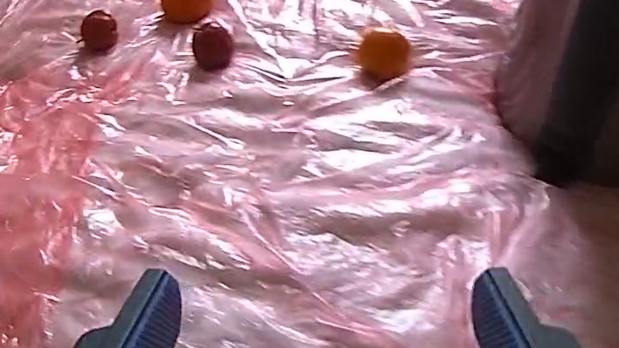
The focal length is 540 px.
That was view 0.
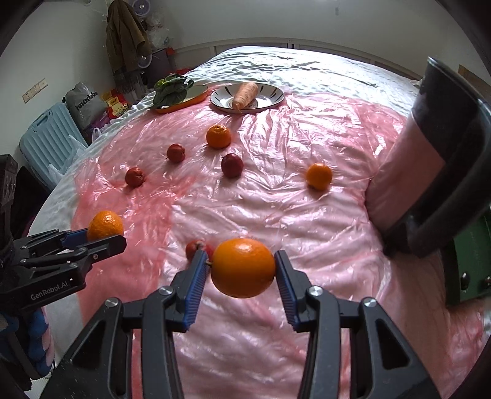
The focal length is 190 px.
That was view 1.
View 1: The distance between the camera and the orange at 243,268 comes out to 0.102 metres.
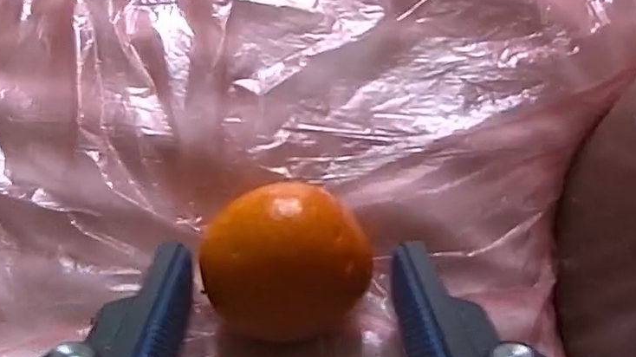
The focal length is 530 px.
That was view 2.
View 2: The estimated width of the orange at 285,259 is 0.036 metres.
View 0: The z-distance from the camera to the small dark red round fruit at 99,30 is 0.409 metres.
